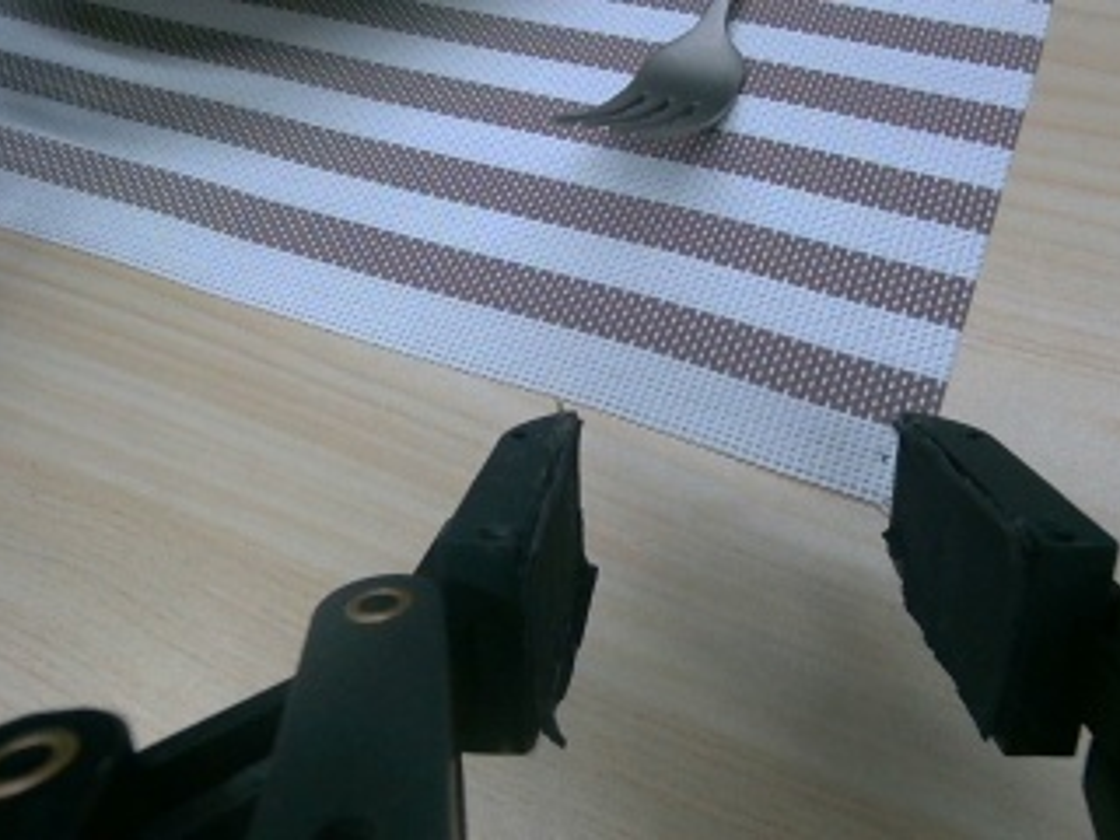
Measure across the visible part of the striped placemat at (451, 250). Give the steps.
Physical size ≈ 19.4 cm
Edges: (89, 250), (981, 250)
Apparent size = 981 - 89 = 892 px
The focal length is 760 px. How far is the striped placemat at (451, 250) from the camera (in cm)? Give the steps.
Depth = focal length · physical size / apparent size = 760 · 19.4 / 892 = 16.5 cm
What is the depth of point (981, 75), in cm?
16.6
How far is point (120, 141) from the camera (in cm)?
18.6
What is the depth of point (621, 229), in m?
0.158
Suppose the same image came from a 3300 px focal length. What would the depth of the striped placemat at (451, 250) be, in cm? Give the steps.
Depth = focal length · physical size / apparent size = 3300 · 19.4 / 892 = 71.8 cm
